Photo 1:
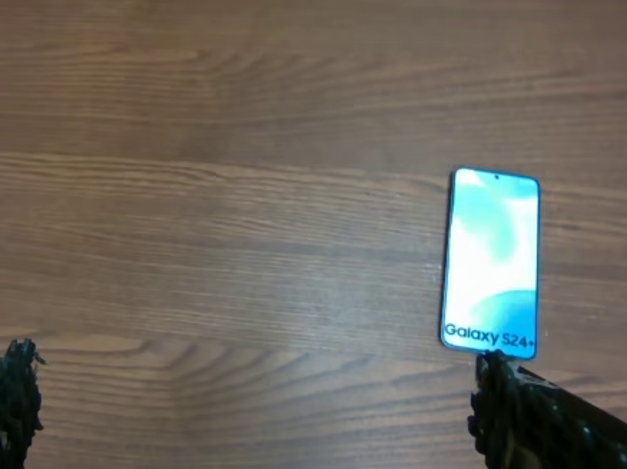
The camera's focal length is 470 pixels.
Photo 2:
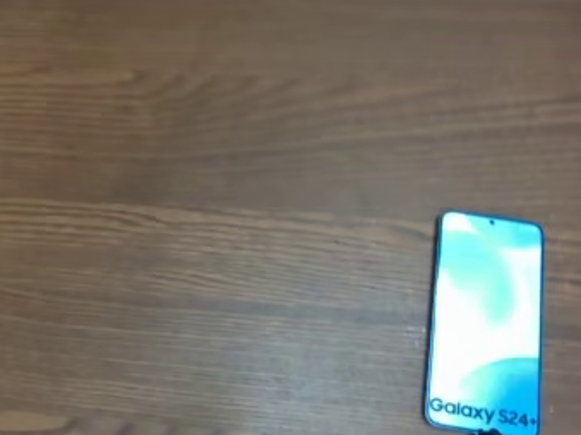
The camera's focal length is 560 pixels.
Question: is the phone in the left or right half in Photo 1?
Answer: Right.

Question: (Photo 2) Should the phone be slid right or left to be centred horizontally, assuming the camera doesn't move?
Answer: Left.

